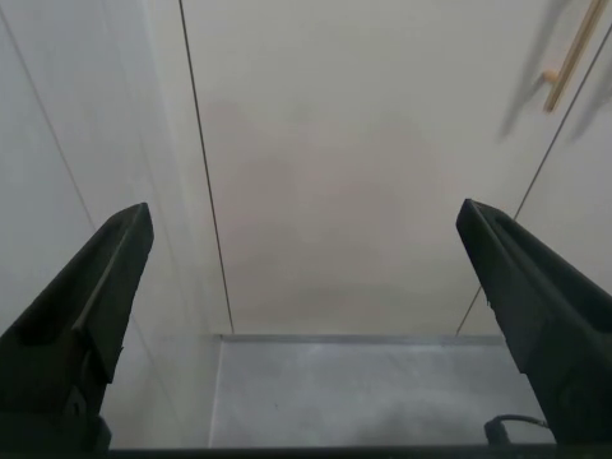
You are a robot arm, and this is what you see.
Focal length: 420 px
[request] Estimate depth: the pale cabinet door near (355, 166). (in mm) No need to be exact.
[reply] 485 mm.
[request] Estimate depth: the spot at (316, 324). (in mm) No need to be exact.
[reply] 721 mm.
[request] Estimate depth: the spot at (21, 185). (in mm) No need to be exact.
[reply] 192 mm.
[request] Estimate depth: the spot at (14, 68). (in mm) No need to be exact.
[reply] 186 mm.
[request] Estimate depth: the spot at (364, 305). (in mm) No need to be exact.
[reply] 680 mm.
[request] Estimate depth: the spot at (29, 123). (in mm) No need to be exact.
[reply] 199 mm.
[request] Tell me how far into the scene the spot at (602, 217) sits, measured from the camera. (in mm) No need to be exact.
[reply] 540 mm.
